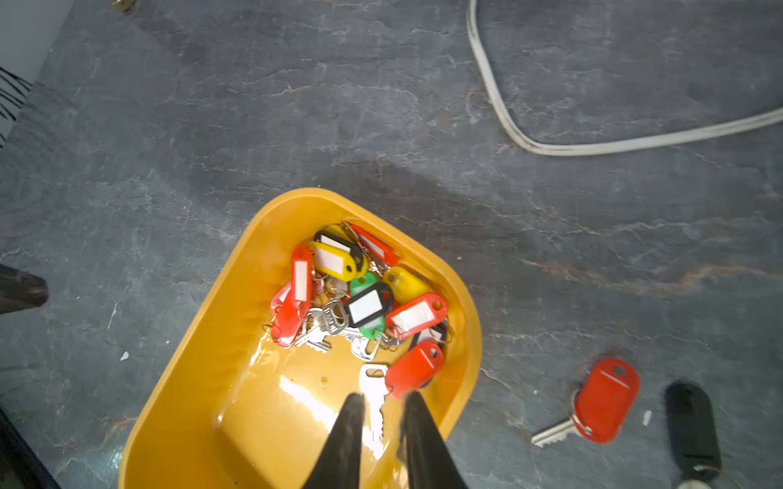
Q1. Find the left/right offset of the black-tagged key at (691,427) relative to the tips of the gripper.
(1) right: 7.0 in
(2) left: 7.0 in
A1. (1) right: 7.0 in

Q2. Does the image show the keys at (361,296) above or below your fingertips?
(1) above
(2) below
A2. (1) above

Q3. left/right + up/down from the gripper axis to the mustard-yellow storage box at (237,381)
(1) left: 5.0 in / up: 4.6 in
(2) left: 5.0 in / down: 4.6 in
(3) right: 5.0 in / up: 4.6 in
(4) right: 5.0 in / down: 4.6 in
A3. (2) left: 5.0 in / down: 4.6 in

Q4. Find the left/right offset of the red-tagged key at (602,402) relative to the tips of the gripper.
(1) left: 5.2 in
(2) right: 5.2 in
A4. (2) right: 5.2 in

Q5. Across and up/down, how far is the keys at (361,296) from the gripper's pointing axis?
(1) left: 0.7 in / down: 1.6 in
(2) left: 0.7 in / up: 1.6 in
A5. (1) left: 0.7 in / down: 1.6 in

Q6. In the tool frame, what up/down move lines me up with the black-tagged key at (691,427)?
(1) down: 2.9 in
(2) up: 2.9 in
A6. (1) down: 2.9 in

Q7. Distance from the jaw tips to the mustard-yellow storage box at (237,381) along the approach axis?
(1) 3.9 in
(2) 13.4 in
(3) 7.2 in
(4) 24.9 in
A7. (1) 3.9 in

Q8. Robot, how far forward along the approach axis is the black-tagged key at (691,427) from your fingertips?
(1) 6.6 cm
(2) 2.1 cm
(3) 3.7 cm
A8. (3) 3.7 cm

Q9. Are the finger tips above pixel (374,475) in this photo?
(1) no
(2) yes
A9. (2) yes

